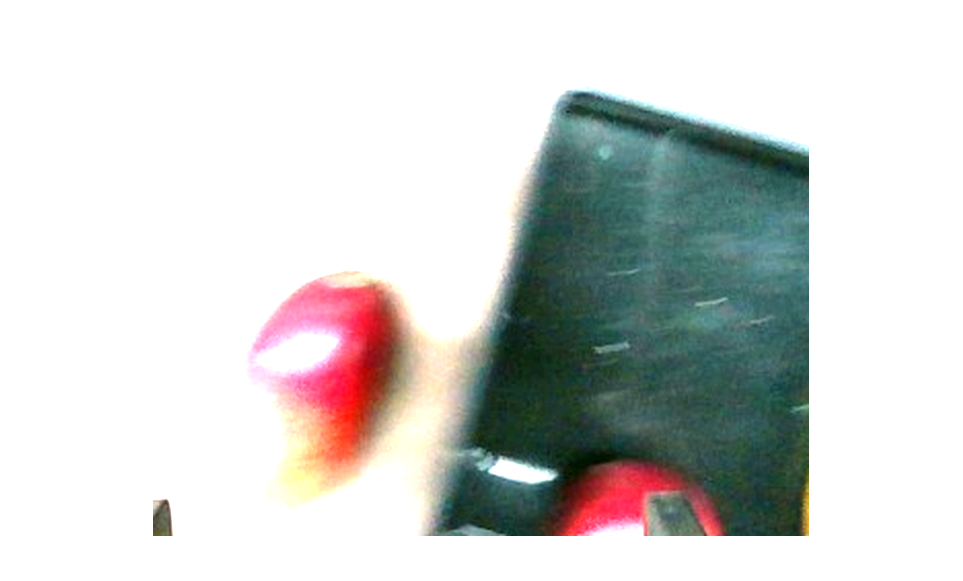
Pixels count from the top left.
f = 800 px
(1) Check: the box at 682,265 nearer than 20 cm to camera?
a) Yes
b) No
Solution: b
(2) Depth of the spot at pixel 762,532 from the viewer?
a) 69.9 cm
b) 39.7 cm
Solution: b
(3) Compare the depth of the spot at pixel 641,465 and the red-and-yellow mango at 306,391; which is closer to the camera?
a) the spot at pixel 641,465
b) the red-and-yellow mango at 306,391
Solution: b
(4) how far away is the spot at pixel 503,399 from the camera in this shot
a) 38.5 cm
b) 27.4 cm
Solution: a
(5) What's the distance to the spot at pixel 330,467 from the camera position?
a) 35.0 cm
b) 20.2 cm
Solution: a
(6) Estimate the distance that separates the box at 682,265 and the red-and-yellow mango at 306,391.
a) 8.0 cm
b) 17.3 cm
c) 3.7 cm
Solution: b
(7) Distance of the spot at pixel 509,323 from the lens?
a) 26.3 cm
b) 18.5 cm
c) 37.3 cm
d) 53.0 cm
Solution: c
